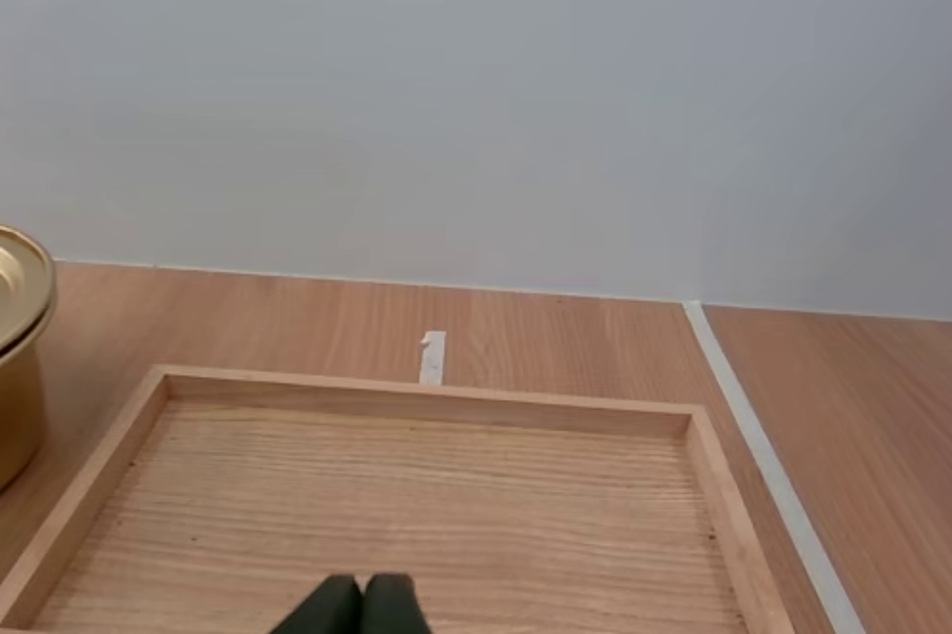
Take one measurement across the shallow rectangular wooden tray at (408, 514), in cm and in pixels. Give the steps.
True size ≈ 26.0 cm
Edges: (38, 530), (774, 586)
Apparent size = √((774 − 38)² + (586 − 530)²) = 738 px
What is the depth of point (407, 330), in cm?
43.7
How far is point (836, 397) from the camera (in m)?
0.40
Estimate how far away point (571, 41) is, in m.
0.40
